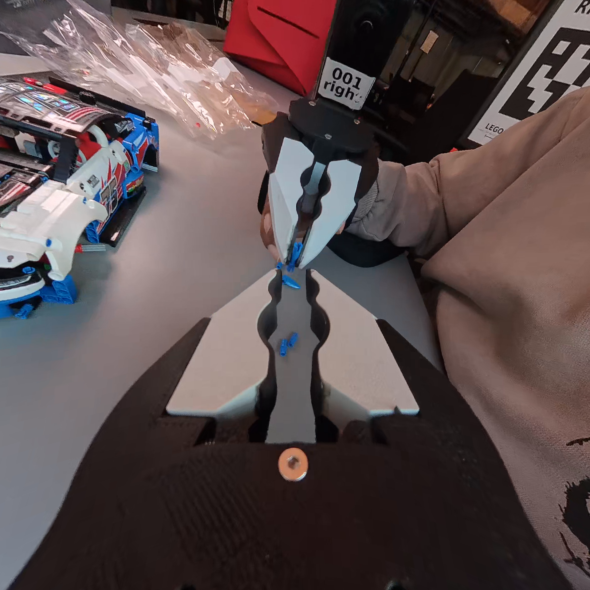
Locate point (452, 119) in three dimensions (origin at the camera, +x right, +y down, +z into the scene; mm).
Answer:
(657, -733, 1031)

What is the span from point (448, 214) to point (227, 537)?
401mm

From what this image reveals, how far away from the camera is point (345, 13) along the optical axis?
153mm

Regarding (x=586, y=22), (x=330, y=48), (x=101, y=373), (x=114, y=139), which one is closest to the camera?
(x=101, y=373)

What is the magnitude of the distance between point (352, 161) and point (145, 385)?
19.9 cm

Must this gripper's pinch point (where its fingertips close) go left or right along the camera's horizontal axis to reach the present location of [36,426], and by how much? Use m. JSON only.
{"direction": "left", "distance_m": 0.132}

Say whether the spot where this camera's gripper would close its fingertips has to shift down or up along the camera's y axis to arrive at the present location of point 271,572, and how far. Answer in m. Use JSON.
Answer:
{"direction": "down", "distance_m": 0.057}

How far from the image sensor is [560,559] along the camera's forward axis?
0.160m

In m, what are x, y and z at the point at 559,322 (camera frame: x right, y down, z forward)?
(0.200, 0.021, 0.188)

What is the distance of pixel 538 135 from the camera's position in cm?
26.9

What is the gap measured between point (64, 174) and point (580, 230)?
15.73 inches

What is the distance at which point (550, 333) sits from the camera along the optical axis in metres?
0.191

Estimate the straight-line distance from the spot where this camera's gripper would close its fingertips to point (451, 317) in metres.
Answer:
0.220

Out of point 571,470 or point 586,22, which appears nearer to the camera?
point 571,470

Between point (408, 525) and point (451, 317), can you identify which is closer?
point (408, 525)

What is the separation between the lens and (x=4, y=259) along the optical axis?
5.12 inches

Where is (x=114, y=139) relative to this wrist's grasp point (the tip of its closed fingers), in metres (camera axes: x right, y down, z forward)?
(-0.171, -0.132, 0.082)

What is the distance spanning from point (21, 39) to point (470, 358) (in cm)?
71.2

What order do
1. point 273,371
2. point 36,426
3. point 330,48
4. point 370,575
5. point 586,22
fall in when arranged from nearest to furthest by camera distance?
point 370,575 < point 273,371 < point 36,426 < point 330,48 < point 586,22

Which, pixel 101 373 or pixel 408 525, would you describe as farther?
pixel 101 373

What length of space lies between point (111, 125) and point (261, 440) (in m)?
0.297

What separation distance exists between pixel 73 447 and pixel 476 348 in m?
0.311

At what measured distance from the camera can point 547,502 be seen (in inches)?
6.70

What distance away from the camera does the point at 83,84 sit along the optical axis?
0.350 m

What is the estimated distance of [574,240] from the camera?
7.92 inches

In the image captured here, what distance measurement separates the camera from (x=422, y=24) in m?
3.852

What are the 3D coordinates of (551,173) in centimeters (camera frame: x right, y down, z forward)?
(24.5, -11.6, 23.7)
